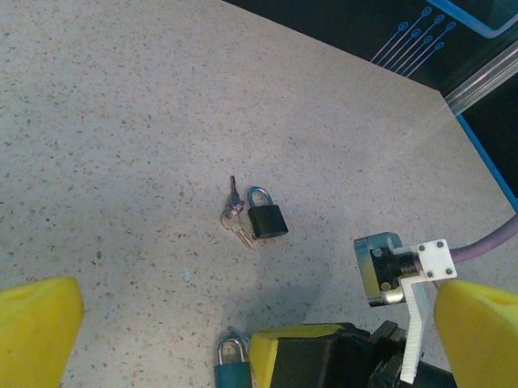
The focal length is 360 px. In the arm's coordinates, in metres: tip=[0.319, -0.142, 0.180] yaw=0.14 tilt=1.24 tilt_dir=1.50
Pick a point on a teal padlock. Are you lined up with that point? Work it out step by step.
Teal padlock: pixel (232, 366)
Where the gripper would land if it went straight down: below the picture
Offset right in the picture ≈ 0.073 m
Offset up in the picture ≈ 0.019 m
Picture right, in the arm's axes = (cos(yaw), sin(yaw)) = (cos(0.14), sin(0.14)) = (0.990, 0.140)
Picture up, in the arm's axes = (-sin(yaw), cos(yaw)) = (-0.140, 0.990)
Move = offset right · picture right + offset up · picture up = 0.073 · (0.990, 0.140) + 0.019 · (-0.140, 0.990) = (0.070, 0.029) m
Target = tip + move = (0.319, -0.142) + (0.070, 0.029) = (0.389, -0.113) m
Distance to move = √(0.070² + 0.029²) = 0.076 m
Lined up (within 0.02 m)? 0.076 ≥ 0.02, so no
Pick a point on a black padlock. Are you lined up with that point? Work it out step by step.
Black padlock: pixel (268, 220)
Where the gripper would land if it went straight down: below the picture
Offset right in the picture ≈ 0.101 m
Offset up in the picture ≈ 0.140 m
Picture right, in the arm's axes = (cos(yaw), sin(yaw)) = (cos(0.14), sin(0.14)) = (0.990, 0.140)
Picture up, in the arm's axes = (-sin(yaw), cos(yaw)) = (-0.140, 0.990)
Move = offset right · picture right + offset up · picture up = 0.101 · (0.990, 0.140) + 0.140 · (-0.140, 0.990) = (0.080, 0.153) m
Target = tip + move = (0.319, -0.142) + (0.080, 0.153) = (0.399, 0.011) m
Distance to move = √(0.080² + 0.153²) = 0.173 m
Lined up (within 0.02 m)? 0.173 ≥ 0.02, so no
